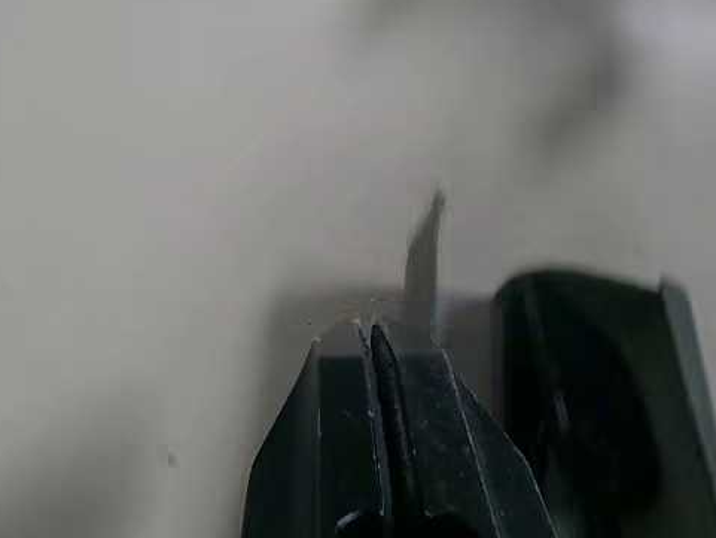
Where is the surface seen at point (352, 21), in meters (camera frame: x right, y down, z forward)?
(-0.003, -0.104, 0.247)

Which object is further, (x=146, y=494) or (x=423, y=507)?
(x=146, y=494)

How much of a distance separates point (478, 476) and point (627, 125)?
0.740ft

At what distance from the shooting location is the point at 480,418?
0.07 meters

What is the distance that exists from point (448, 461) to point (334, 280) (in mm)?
122

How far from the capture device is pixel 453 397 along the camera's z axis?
0.07 metres

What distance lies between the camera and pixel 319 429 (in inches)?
2.58

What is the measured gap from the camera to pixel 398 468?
6.3cm

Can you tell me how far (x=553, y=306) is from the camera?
0.512 ft

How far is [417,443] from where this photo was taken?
0.06 meters

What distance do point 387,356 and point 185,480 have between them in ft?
0.30

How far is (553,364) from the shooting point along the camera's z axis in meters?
0.14

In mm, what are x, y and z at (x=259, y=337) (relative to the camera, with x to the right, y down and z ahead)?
(-28, 20, 169)

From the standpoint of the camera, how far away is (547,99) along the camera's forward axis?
247 millimetres

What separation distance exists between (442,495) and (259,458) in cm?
2.0

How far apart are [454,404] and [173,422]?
0.10m

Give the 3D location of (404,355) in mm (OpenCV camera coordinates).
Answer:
(6, 11, 76)

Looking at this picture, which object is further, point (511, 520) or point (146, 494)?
point (146, 494)

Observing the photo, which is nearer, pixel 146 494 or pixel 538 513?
pixel 538 513

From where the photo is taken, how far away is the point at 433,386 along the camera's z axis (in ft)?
0.23

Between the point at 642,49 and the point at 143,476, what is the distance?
0.28 m
